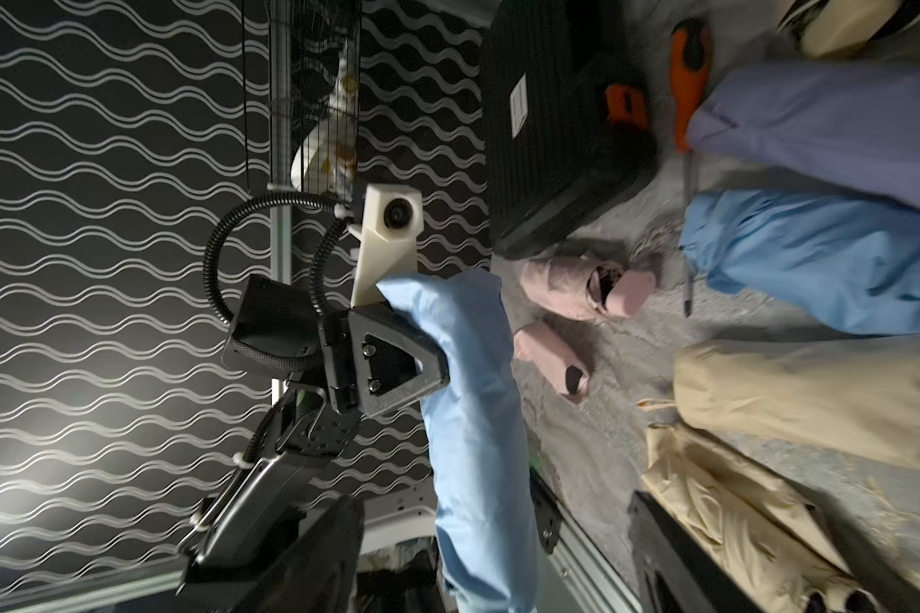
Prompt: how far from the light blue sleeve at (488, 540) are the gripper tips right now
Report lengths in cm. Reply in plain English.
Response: The light blue sleeve at (488, 540) is located 11.7 centimeters from the end effector's fingertips.

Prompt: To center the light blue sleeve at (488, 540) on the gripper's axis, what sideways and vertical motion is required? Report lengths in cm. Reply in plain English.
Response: Aligning the claw with the light blue sleeve at (488, 540) in the gripper's frame takes 0.5 centimeters to the left and 10.0 centimeters down.

